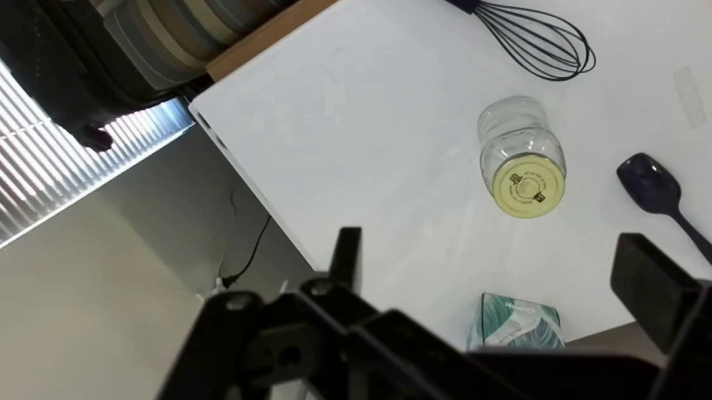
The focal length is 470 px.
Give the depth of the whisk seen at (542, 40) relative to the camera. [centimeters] 54.1 centimeters
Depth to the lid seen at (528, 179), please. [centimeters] 43.7 centimeters
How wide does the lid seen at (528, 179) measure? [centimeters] 6.5 centimeters
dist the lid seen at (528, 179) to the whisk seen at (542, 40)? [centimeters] 19.9 centimeters
